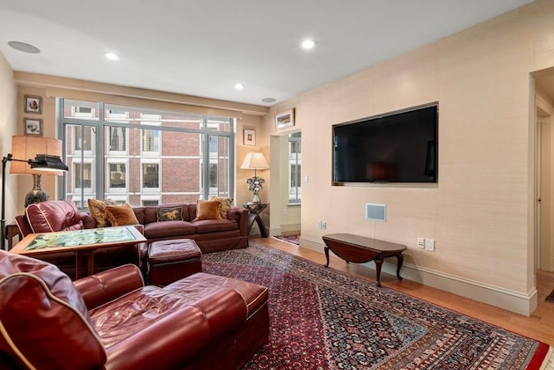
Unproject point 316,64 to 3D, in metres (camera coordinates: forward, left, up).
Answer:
(3.62, -0.49, 1.50)

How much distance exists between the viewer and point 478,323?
223cm

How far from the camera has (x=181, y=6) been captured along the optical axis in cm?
240

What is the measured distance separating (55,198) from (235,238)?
2.75 metres

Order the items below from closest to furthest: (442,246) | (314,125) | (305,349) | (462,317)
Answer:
1. (305,349)
2. (462,317)
3. (442,246)
4. (314,125)

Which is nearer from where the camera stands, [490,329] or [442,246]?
[490,329]

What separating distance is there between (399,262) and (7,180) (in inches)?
190

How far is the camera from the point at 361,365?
1748mm

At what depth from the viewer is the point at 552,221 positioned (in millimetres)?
3554

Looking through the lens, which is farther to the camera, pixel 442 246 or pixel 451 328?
pixel 442 246

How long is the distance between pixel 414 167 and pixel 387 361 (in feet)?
6.84

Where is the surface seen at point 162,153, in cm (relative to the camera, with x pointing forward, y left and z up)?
(533, 212, 58)

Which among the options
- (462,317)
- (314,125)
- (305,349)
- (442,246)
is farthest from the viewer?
(314,125)

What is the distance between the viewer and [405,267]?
328 cm

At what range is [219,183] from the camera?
19.1 feet

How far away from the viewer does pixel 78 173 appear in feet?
15.3

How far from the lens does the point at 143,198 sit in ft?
17.0

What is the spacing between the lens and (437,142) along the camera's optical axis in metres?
3.00

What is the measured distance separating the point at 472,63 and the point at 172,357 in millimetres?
3271

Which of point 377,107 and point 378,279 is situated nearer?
point 378,279

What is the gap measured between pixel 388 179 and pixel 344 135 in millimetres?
952

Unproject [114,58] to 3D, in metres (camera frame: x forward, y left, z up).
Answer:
(3.45, 1.93, 1.50)

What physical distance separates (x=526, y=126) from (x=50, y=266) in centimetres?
325
